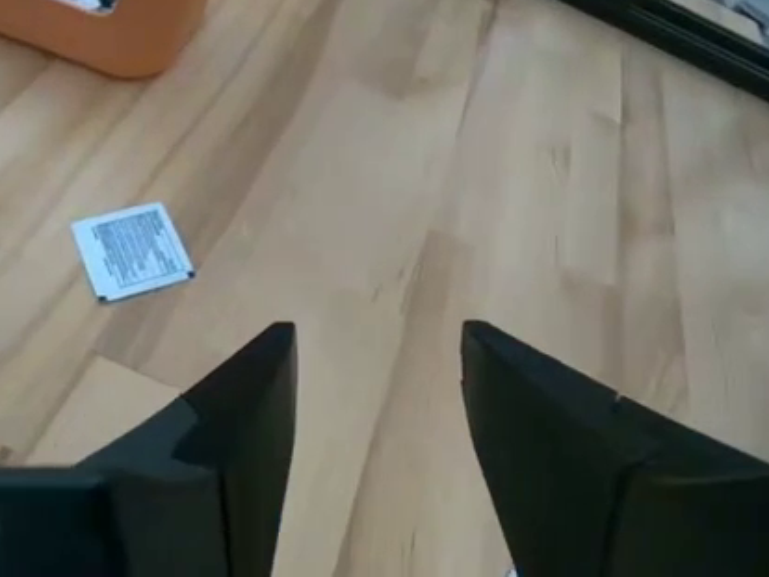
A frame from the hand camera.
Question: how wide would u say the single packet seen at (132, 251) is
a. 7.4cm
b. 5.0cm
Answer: b

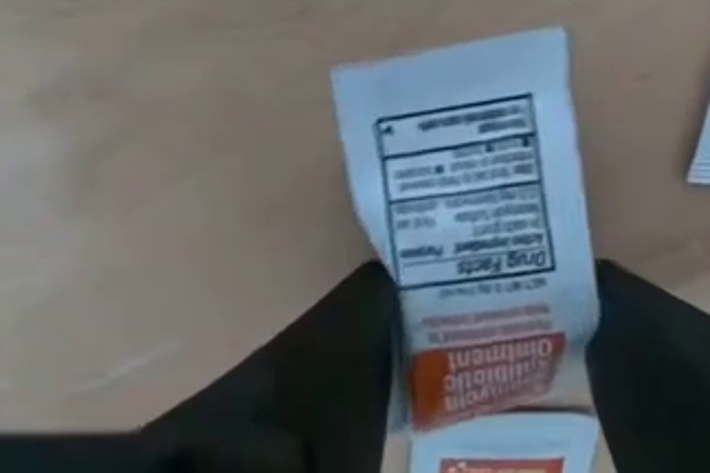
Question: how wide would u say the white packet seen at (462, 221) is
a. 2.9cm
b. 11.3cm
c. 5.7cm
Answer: a

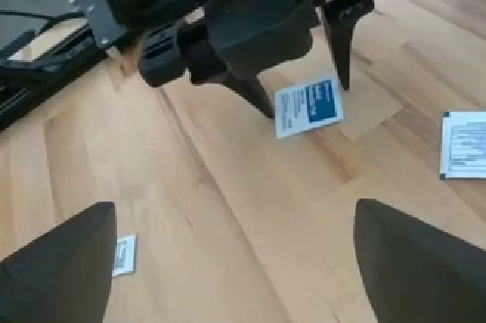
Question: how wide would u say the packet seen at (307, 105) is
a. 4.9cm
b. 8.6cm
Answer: a

